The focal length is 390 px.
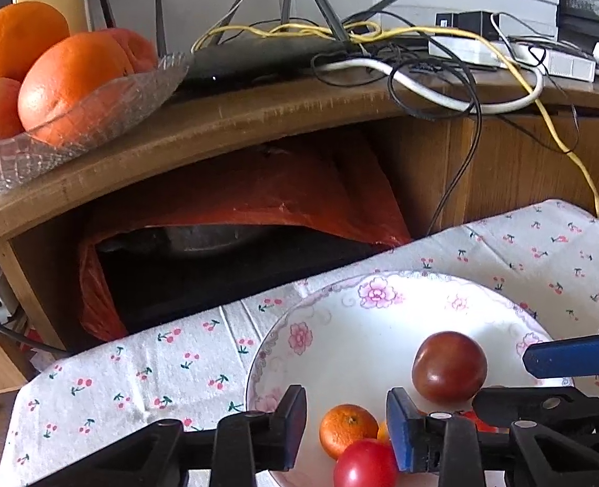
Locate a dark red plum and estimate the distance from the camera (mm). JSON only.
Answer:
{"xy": [449, 367], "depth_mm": 179}

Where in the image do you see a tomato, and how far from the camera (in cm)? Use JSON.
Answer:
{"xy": [365, 471], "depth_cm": 13.9}

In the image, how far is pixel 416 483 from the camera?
15.3cm

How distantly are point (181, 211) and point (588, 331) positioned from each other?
34.3cm

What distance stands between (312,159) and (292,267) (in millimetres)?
114

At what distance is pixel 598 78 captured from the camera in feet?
1.441

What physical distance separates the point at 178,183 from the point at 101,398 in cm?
20.8

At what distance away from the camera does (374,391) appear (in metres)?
0.208

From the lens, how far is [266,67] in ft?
1.108

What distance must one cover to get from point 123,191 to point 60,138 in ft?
0.540

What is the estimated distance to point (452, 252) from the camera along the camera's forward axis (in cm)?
30.1

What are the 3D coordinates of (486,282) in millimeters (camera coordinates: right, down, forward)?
(144, 27, 278)

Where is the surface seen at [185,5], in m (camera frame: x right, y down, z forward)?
(-0.176, -0.357, 0.487)

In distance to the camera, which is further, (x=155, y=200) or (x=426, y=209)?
(x=426, y=209)

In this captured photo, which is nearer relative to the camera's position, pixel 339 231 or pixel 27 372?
pixel 27 372

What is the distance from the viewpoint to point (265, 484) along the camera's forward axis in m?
0.173

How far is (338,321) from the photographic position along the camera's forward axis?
0.244 meters

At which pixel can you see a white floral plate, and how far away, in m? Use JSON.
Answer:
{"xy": [360, 329], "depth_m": 0.243}

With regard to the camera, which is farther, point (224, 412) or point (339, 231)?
point (339, 231)

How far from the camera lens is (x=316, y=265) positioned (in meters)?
0.364
